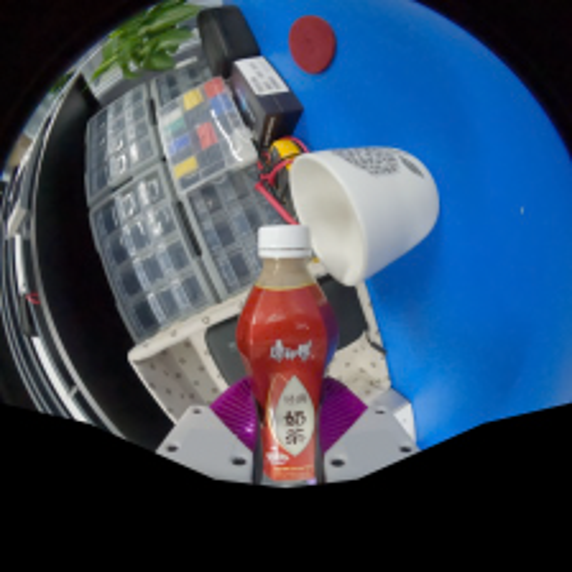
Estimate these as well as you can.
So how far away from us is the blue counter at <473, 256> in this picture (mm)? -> ~113 millimeters.
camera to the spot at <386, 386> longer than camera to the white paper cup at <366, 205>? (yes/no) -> Yes.
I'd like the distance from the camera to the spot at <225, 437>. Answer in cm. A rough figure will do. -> ~7 centimeters.
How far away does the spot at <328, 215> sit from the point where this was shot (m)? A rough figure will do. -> ~0.16 meters.
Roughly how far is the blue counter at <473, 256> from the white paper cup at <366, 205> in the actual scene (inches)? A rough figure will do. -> ~4 inches.
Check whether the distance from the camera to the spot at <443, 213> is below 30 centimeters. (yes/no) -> Yes.
